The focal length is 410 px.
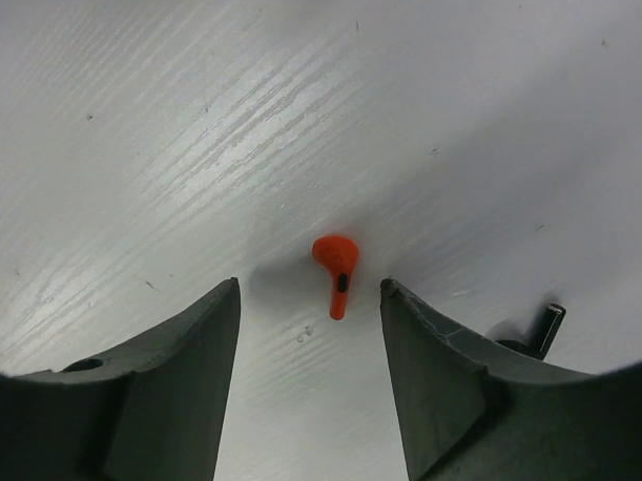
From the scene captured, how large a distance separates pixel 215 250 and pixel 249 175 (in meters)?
0.032

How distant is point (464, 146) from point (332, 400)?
110mm

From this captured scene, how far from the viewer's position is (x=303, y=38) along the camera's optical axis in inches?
5.31

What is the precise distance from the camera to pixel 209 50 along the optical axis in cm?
14.0

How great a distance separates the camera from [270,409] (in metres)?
0.172

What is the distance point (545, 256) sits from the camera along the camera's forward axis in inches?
5.55

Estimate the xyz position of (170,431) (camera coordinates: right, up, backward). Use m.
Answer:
(-0.028, -0.036, -0.077)

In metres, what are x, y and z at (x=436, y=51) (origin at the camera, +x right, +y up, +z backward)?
(0.037, 0.060, -0.130)

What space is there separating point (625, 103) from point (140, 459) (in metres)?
0.158

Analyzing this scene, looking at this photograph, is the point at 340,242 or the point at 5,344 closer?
the point at 340,242

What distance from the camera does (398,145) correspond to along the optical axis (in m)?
0.139

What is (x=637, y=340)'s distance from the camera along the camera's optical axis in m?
0.143

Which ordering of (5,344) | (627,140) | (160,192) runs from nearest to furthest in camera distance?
(627,140) → (160,192) → (5,344)

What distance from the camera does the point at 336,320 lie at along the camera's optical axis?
15.7 centimetres

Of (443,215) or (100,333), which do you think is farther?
(100,333)

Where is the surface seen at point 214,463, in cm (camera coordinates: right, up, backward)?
(-2.9, -6.1, -11.2)

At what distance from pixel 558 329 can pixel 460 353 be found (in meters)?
0.082

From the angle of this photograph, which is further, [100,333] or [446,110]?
[100,333]

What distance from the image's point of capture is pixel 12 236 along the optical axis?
0.557ft

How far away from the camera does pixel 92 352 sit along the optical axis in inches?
7.01

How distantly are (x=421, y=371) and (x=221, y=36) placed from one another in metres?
0.123

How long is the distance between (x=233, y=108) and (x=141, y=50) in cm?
3.9

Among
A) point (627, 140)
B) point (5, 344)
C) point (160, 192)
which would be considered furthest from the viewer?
point (5, 344)
